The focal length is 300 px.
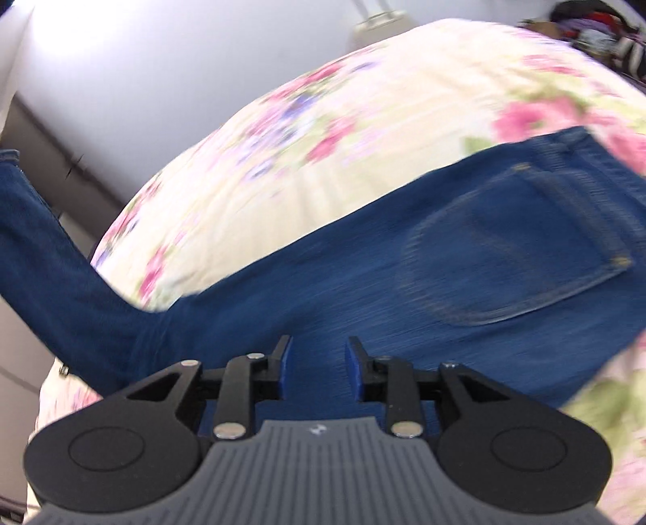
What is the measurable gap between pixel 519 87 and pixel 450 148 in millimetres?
190

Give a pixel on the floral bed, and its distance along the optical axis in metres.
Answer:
(323, 133), 0.505 metres

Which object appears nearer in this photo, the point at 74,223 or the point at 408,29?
the point at 408,29

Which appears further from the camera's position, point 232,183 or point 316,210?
point 232,183

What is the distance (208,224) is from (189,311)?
0.195 meters

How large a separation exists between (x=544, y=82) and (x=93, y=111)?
2723 mm

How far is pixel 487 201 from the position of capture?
251 millimetres

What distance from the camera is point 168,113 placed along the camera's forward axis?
1826mm

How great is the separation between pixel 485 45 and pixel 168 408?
74.5 cm

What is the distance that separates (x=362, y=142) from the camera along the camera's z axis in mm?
425

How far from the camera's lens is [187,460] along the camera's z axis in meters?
0.045

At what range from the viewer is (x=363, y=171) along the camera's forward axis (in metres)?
0.386

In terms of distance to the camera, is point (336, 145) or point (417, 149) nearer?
point (417, 149)

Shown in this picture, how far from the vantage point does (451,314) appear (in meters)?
0.222

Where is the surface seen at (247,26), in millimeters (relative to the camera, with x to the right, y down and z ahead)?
(-447, -1553, 1413)

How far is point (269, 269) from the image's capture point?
14.50 inches

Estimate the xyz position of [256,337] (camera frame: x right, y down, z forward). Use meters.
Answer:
(-0.068, 0.072, 0.322)

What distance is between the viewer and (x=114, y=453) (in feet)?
0.137
